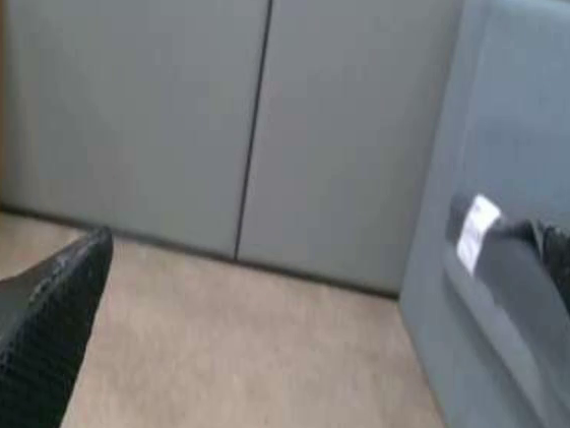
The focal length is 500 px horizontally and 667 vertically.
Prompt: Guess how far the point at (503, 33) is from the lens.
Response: Maybe 96.6 centimeters.

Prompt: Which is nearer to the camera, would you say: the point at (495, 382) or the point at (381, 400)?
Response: Pretty sure it's the point at (495, 382).

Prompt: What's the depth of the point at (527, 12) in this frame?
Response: 96.5 centimeters.

